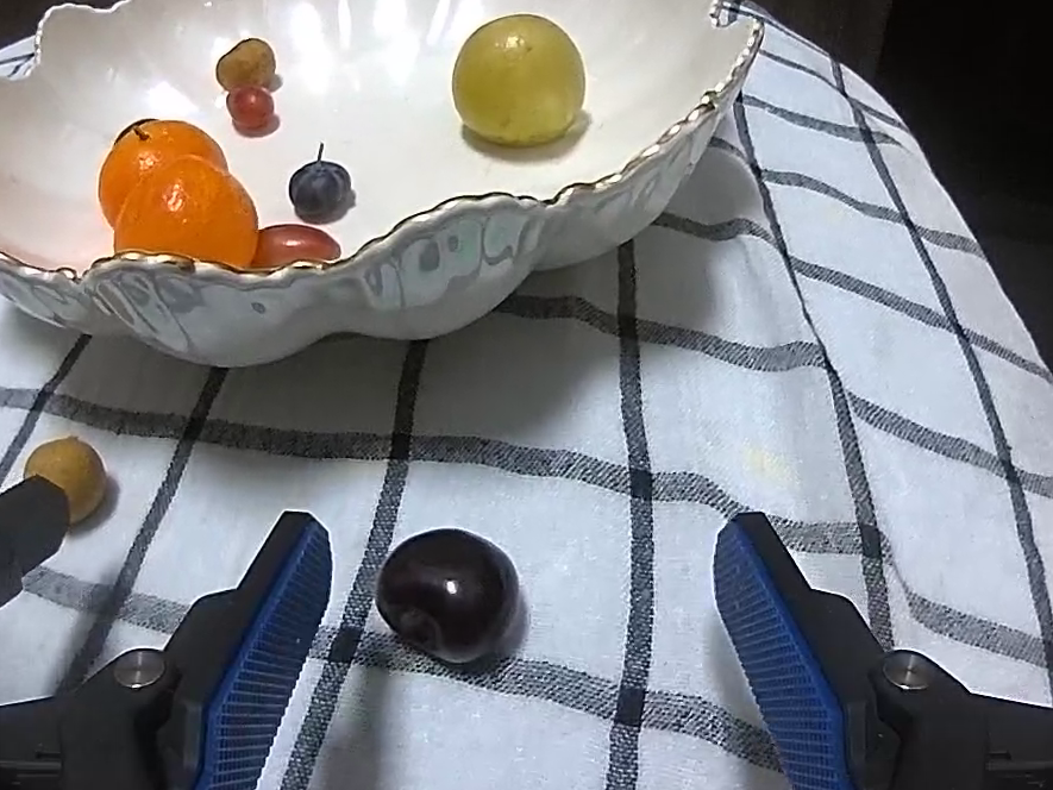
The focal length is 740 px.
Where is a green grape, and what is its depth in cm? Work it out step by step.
Position in the image: (514, 71)
Opposite edges: (452, 80), (584, 80)
Apparent span = 584 - 452 = 132 px
Actual span ≈ 4.6 cm
Depth = focal length · actual span / apparent span = 740 · 4.6 / 132 = 25.8 cm
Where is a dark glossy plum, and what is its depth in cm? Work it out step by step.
Position in the image: (449, 587)
Opposite edges: (386, 561), (515, 626)
Apparent span = √((515 - 386)² + (626 - 561)²) = 144 px
Actual span ≈ 2.8 cm
Depth = focal length · actual span / apparent span = 740 · 2.8 / 144 = 14.4 cm
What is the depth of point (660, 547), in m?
0.157
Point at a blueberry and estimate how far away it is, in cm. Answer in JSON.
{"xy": [323, 189], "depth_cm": 23.1}
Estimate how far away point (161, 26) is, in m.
0.293
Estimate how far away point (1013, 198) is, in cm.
52.8
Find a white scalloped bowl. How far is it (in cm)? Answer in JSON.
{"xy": [363, 12], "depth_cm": 32.5}
